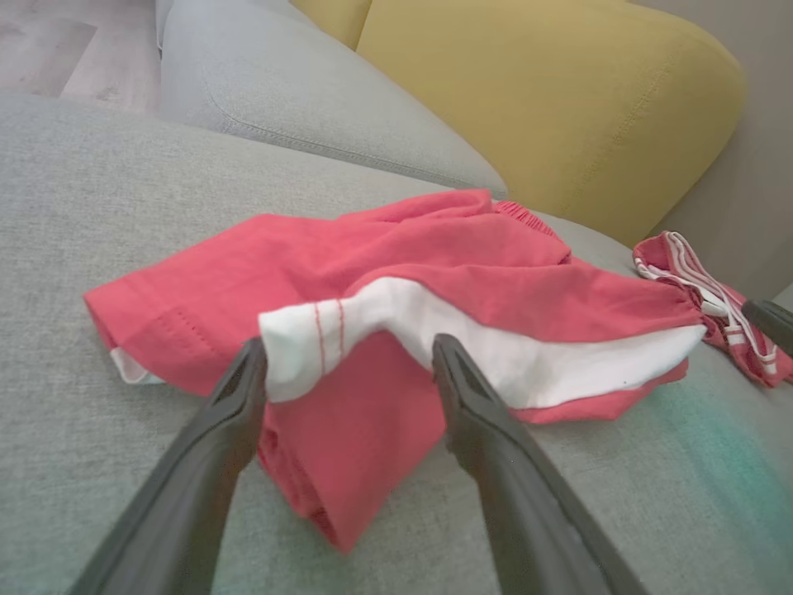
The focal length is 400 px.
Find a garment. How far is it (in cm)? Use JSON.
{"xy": [663, 254], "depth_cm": 43.2}
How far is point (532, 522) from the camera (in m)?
0.060
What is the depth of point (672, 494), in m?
0.196
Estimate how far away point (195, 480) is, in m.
0.065
